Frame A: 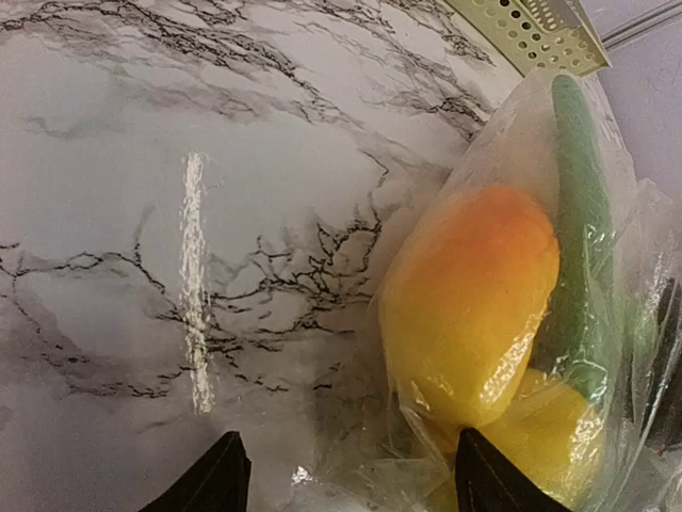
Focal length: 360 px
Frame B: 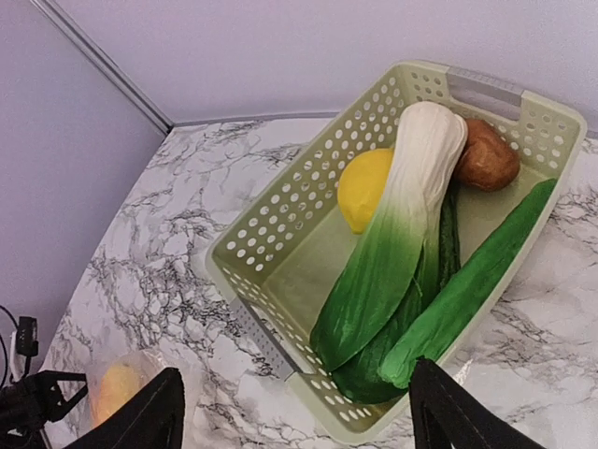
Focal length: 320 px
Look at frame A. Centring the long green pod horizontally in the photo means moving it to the left.
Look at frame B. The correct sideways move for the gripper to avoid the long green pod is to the left.
